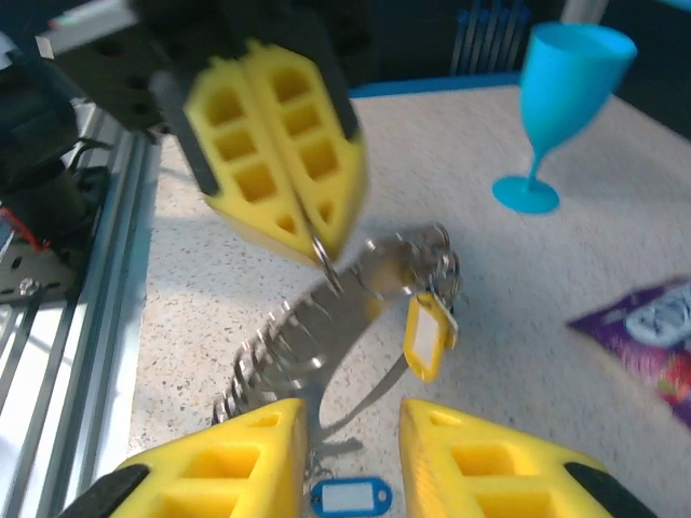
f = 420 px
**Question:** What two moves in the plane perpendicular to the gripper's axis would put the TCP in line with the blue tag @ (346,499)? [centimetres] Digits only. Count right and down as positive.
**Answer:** [-0.2, 16.7]

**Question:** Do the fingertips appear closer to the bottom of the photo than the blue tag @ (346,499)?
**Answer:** no

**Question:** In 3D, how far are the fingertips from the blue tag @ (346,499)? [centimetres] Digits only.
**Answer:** 19.2

